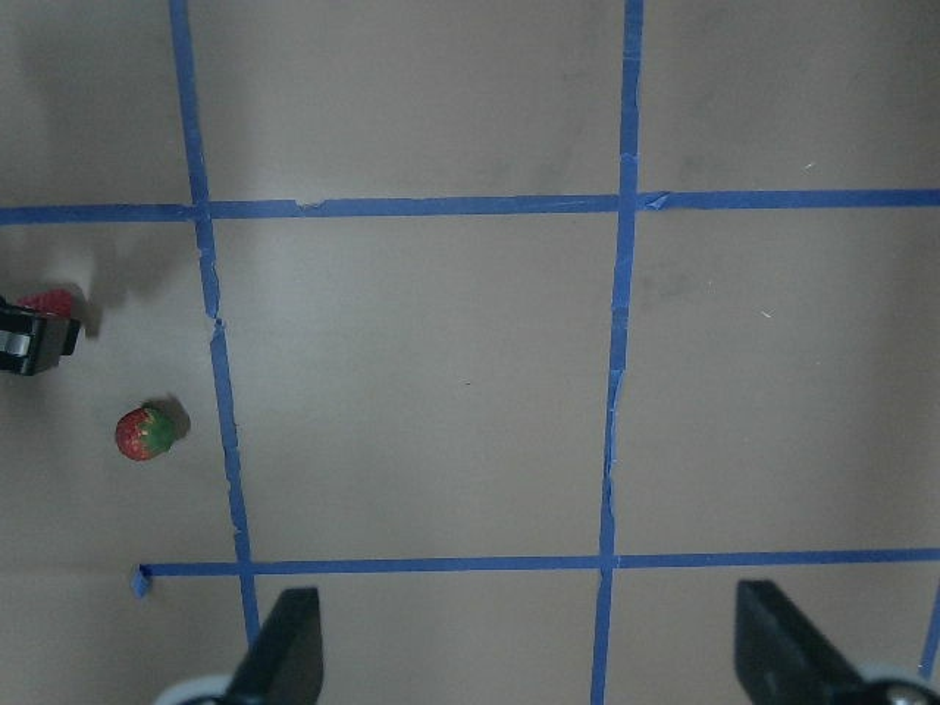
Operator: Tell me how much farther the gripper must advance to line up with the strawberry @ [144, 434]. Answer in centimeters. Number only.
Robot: 23.7
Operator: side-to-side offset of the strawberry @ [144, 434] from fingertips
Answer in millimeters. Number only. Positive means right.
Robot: -207
